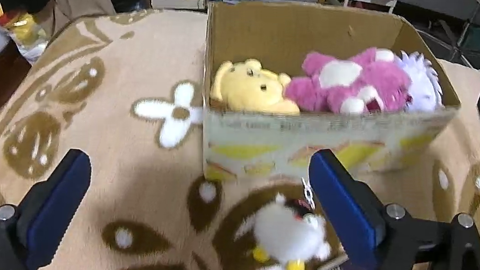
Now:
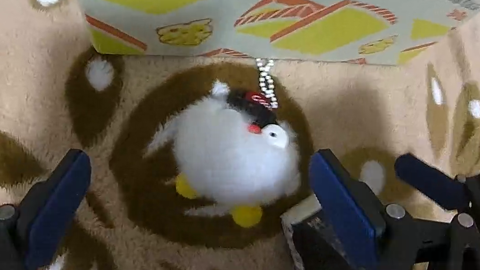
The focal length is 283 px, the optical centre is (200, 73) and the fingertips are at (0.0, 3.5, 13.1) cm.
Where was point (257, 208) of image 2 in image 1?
[302, 265]
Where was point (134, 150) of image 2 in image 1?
[227, 235]
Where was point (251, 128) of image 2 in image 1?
[297, 218]
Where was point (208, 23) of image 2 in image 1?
[272, 162]
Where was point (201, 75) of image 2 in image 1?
[269, 190]
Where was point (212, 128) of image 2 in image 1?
[275, 219]
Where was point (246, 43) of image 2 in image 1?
[294, 170]
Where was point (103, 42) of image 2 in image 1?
[212, 174]
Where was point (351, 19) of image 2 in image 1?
[354, 151]
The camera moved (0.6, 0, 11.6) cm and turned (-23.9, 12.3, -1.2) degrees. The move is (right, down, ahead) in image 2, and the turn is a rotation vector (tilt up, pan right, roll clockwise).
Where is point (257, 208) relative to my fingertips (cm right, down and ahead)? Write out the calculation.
In image 1: (302, 265)
Lens distortion: too large to triangulate
Estimated depth ≈ 13.0 cm
Right of the camera ≈ 2.9 cm
Down from the camera ≈ 6.9 cm
From the fingertips = (right, down, depth) - fingertips = (2.9, 6.9, 13.0) - (0.0, 3.5, 13.1) = (2.9, 3.4, -0.1) cm
Between the fingers? no
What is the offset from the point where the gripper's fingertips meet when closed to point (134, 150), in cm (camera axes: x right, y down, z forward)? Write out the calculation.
In image 1: (227, 235)
Lens distortion: too large to triangulate
Estimated depth ≈ 14.7 cm
Right of the camera ≈ -3.6 cm
Down from the camera ≈ 4.2 cm
From the fingertips = (right, down, depth) - fingertips = (-3.6, 4.2, 14.7) - (0.0, 3.5, 13.1) = (-3.6, 0.7, 1.6) cm
Between the fingers? maybe
